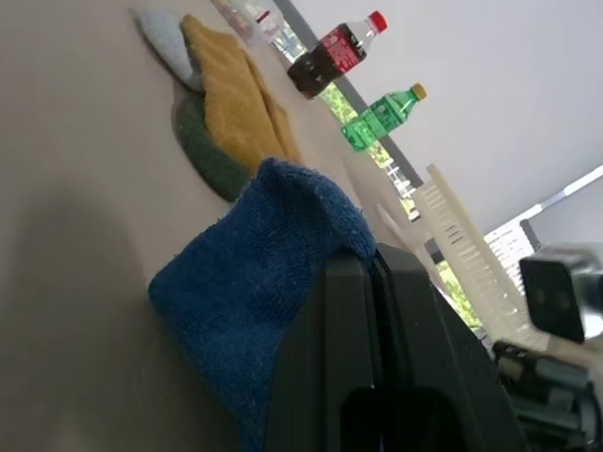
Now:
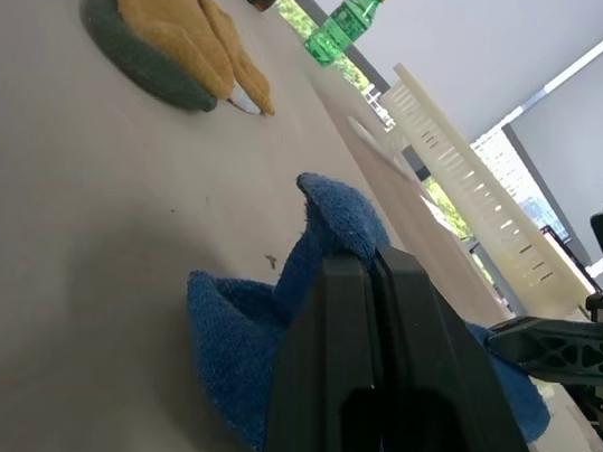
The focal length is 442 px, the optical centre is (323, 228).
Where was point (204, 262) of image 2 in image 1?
hidden
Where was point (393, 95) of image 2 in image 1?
[424, 193]
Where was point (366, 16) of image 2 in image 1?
[403, 111]
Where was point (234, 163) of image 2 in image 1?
hidden
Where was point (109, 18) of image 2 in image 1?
[196, 126]
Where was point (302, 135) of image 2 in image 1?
hidden
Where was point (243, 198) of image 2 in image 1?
hidden
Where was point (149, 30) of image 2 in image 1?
[228, 141]
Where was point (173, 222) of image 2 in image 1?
hidden
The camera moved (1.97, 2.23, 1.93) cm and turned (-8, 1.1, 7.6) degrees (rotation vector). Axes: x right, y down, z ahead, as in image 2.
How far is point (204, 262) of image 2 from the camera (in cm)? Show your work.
In image 1: hidden, so can't triangulate
Estimated depth ≈ 15.5 cm
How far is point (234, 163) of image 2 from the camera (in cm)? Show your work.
In image 1: hidden, so can't triangulate
Estimated depth ≈ 22.5 cm
